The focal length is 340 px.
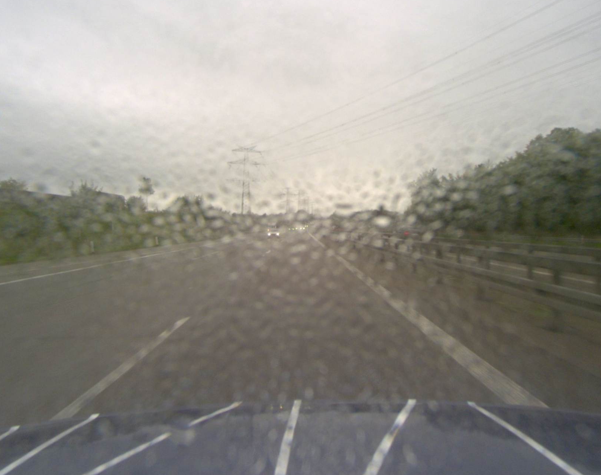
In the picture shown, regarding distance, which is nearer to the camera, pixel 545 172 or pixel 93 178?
pixel 93 178

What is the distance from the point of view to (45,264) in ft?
65.1

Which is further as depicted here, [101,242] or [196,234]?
[196,234]

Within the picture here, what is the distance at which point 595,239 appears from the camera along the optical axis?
106 ft

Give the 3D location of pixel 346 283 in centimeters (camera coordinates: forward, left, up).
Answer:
(986, -132, -134)

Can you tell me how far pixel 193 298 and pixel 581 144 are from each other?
47765 millimetres

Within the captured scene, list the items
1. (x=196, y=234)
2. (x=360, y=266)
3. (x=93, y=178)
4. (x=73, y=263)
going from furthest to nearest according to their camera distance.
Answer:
1. (x=196, y=234)
2. (x=93, y=178)
3. (x=73, y=263)
4. (x=360, y=266)

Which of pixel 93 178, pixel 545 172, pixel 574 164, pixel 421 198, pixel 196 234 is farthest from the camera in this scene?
pixel 421 198

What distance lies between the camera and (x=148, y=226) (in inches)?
1750

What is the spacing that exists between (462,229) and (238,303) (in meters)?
53.1

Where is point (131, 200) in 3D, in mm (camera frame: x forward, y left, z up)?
(59035, 29658, 6564)

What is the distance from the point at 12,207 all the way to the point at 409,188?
236 ft

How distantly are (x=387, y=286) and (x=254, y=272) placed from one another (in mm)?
5319

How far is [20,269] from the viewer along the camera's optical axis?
17.0 meters

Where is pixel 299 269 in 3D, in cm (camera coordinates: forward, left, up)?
(1338, 5, -124)

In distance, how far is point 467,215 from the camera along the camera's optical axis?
58.6 m

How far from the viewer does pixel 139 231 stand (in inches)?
1625

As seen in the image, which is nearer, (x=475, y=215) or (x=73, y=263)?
(x=73, y=263)

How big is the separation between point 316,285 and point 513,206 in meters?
48.6

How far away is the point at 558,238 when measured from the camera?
119ft

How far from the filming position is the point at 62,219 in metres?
31.8

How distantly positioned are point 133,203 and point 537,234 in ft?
200

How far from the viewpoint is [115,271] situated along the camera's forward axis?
14276 mm
